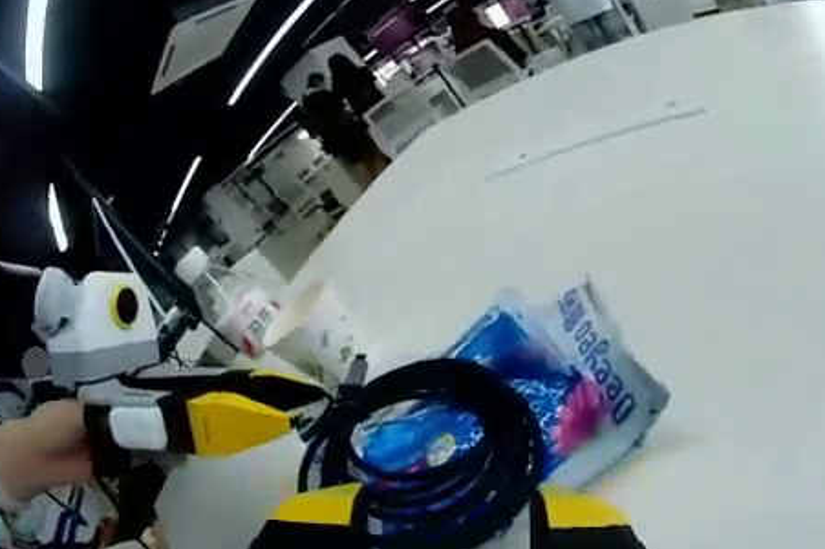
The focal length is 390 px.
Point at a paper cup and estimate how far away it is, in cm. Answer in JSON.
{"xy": [310, 333], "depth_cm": 26.7}
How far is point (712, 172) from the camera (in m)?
0.226
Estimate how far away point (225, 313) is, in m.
0.301
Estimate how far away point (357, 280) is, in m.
0.496
